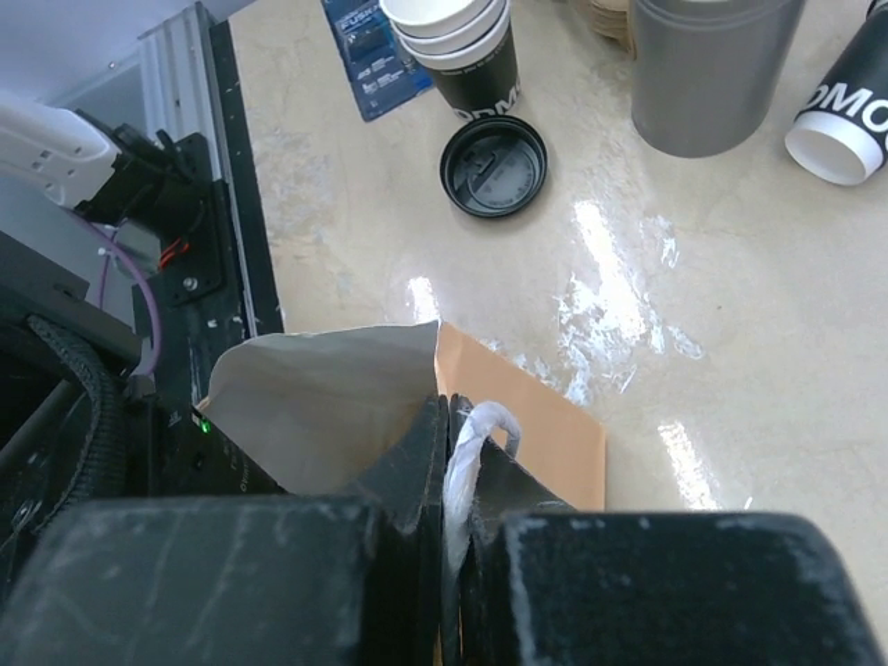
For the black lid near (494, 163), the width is 90mm.
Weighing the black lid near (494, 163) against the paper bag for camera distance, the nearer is the paper bag.
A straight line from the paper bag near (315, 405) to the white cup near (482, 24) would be 298mm long.
